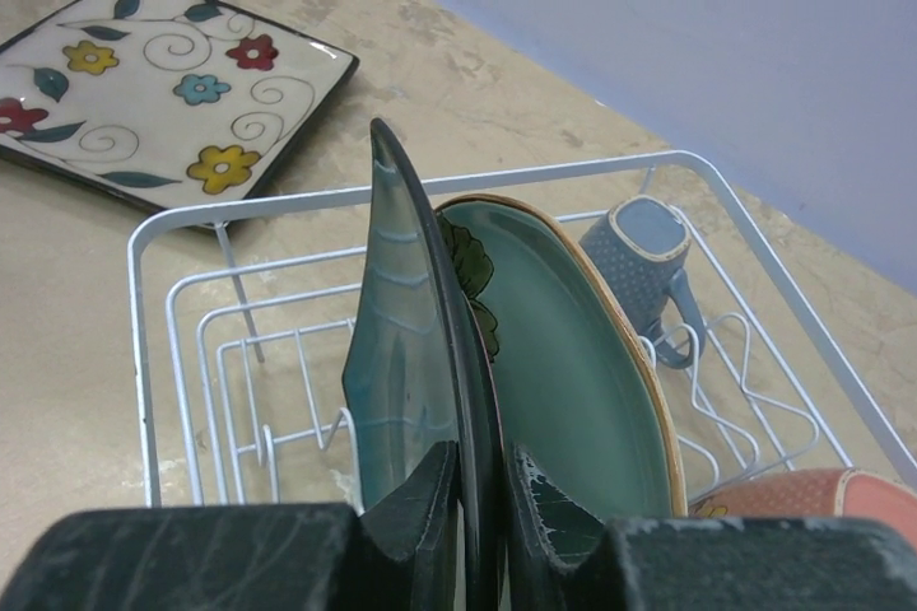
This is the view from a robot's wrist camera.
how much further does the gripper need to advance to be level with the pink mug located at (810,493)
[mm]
30
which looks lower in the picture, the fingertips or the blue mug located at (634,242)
the fingertips
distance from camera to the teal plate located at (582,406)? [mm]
151
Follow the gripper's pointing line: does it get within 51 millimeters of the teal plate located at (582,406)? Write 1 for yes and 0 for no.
1
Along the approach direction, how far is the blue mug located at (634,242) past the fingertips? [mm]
151
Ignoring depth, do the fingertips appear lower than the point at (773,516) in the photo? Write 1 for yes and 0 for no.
0
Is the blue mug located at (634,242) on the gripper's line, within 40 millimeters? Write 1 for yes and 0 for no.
0
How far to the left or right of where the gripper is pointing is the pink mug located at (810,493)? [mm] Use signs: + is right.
133
